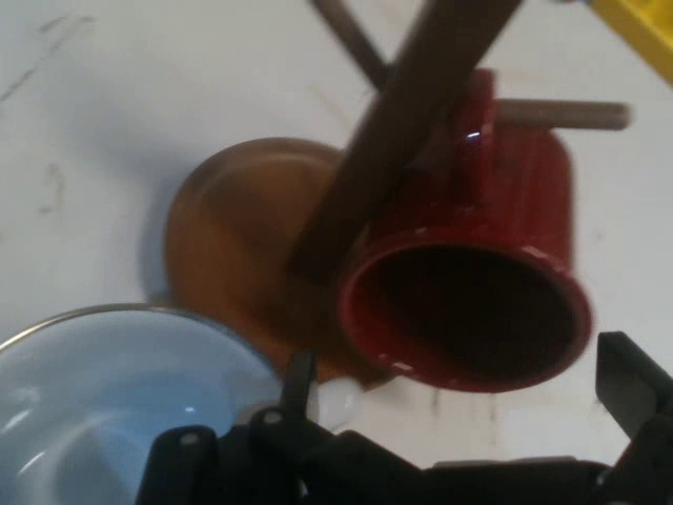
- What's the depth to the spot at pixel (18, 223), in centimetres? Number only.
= 30
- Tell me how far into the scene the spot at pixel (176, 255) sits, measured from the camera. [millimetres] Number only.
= 311
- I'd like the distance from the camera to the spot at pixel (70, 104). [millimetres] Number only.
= 342
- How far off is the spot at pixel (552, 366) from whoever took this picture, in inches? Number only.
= 10
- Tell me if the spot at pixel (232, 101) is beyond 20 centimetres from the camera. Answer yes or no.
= Yes.
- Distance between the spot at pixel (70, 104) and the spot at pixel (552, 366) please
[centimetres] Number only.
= 27
